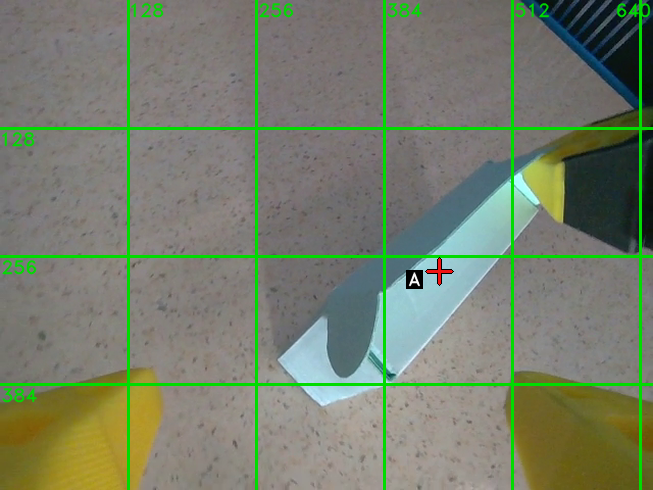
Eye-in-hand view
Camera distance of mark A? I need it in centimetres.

19.0

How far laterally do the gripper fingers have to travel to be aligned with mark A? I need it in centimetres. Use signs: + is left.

-5.1

